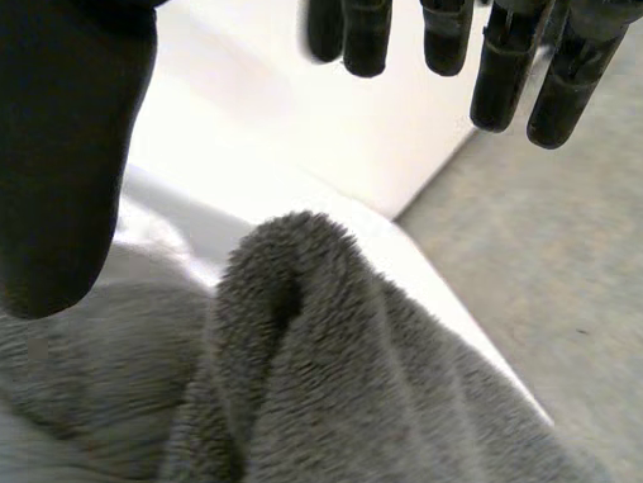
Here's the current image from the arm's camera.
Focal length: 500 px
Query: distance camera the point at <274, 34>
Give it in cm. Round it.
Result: 59 centimeters
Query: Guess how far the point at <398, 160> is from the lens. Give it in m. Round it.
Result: 0.79 meters
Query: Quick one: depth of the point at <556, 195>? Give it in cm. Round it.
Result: 68 centimeters
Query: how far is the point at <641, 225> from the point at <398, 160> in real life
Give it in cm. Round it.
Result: 36 centimeters
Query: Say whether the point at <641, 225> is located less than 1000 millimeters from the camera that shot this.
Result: yes
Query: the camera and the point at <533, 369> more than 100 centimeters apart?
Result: no
